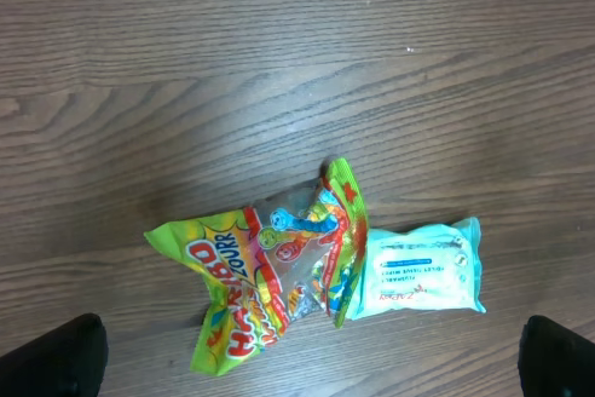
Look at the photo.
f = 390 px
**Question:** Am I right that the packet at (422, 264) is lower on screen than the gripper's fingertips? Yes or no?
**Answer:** No.

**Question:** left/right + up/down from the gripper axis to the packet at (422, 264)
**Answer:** Right 3.8 inches, then down 4.9 inches.

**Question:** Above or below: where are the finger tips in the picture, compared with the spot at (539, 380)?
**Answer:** Above.

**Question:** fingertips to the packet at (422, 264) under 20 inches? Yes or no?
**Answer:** Yes.

